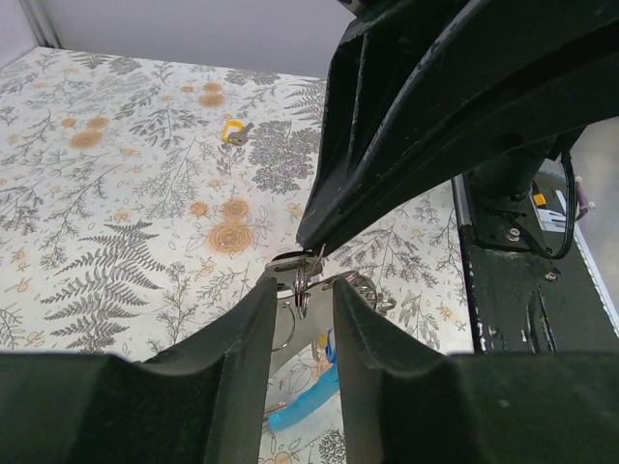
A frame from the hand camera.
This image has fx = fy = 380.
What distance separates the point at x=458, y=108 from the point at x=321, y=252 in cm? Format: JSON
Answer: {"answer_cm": 7.0}
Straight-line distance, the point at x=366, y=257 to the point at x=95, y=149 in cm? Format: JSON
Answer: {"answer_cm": 36.3}
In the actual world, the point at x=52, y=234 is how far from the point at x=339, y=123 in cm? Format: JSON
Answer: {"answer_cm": 35.4}
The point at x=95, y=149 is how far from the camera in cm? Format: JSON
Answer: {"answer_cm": 46.7}
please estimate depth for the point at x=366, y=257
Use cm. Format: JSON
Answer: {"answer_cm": 37.0}
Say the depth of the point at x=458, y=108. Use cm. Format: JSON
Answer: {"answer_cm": 9.7}
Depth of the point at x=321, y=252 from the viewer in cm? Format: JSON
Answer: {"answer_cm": 14.4}
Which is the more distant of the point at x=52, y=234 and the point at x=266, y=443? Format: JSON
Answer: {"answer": "point at x=52, y=234"}
